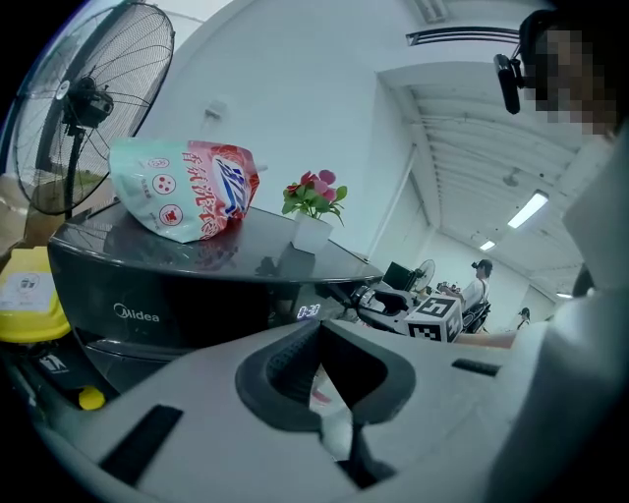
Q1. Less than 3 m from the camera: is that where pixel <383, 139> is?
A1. yes

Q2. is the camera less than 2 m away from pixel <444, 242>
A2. no

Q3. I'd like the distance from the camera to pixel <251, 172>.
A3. around 0.27 m

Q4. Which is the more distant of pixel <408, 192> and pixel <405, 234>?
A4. pixel <405, 234>

